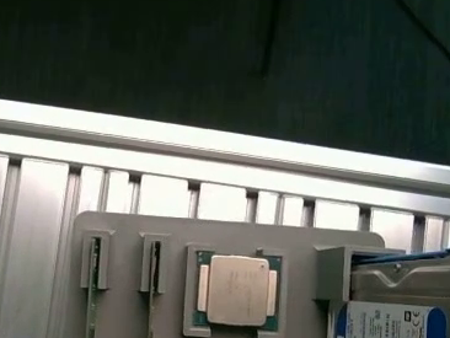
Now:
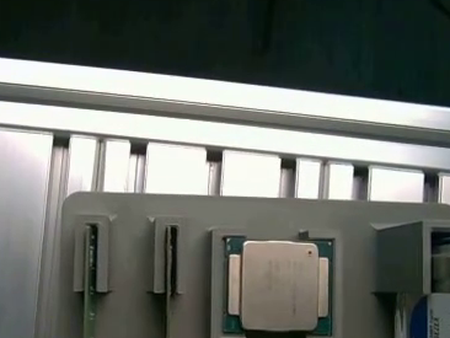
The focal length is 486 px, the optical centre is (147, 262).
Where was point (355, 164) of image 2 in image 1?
[305, 198]
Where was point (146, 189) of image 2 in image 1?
[140, 211]
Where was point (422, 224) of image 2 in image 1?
[344, 248]
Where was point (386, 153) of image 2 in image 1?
[330, 190]
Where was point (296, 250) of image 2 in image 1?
[252, 263]
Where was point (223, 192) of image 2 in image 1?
[199, 216]
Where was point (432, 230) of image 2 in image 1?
[352, 253]
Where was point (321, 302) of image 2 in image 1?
[269, 305]
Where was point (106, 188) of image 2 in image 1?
[108, 209]
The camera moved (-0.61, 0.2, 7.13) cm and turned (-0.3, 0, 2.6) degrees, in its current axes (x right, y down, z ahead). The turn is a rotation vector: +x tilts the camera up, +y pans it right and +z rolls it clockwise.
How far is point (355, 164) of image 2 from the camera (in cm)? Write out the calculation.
Same point in image 1: (305, 198)
Lens distortion: small
Without the rotation = (305, 198) rotated by (0.3, 0, -2.6) degrees = (302, 188)
Shift in x = 302 − 355 = -53 px
Pixels from centre = 302 − 147 = 155 px
Depth = (focal length × move right − pixels from centre × move ahead) ÷ shift = (486 × (-0.61) − 155 × 7.13) ÷ (-53) = (-296.46 − 1105.15) ÷ (-53) = -1401.61 ÷ (-53) = 26.4 cm
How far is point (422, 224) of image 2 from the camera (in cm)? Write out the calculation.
Same point in image 1: (344, 248)
Lens distortion: small
Without the rotation = (344, 248) rotated by (0.3, 0, -2.6) degrees = (343, 237)
Shift in x = 343 − 422 = -79 px
Pixels from centre = 343 − 147 = 196 px
Depth = (focal length × move right − pixels from centre × move ahead) ÷ shift = (486 × (-0.61) − 196 × 7.13) ÷ (-79) = (-296.46 − 1397.48) ÷ (-79) = -1693.94 ÷ (-79) = 21.4 cm
